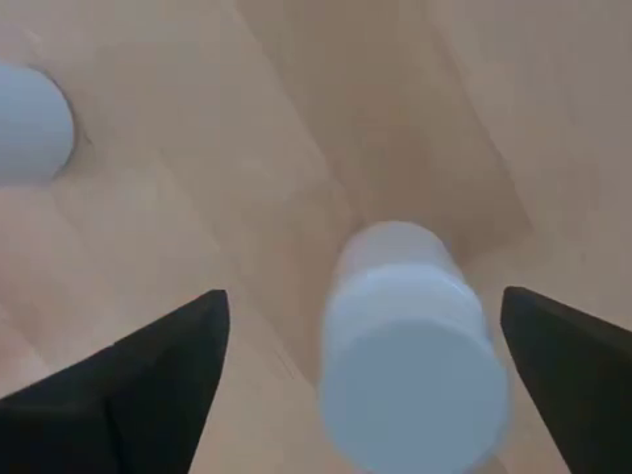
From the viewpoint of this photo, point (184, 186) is 148 millimeters away.
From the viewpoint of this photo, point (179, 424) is 74 millimeters away.
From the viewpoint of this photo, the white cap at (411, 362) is 74 millimeters away.
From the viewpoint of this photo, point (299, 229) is 147 millimeters away.
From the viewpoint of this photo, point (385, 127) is 135 millimeters away.
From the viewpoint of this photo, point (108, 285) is 162 millimeters away.
